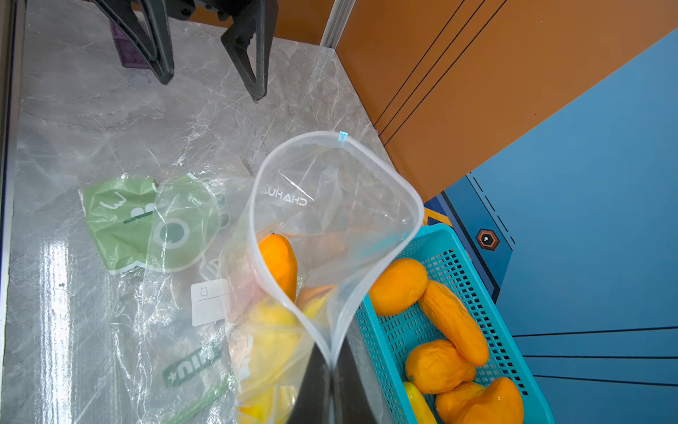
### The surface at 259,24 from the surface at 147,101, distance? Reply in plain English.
~38.0 cm

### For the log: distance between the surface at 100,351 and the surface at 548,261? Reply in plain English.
approx 69.6 cm

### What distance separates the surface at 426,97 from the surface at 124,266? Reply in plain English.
The distance is about 65.2 cm.

